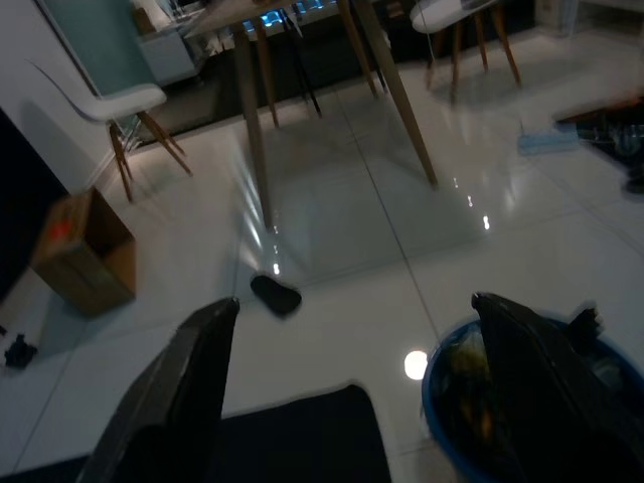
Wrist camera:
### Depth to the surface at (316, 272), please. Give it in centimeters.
117.4 cm

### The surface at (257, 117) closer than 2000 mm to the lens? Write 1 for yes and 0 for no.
1

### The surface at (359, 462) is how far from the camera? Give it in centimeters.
77.1 cm

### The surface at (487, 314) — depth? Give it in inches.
3.9 in

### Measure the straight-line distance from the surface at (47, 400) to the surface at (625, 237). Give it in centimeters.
155.5 cm

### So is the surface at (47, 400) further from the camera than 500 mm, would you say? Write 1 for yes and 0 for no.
1

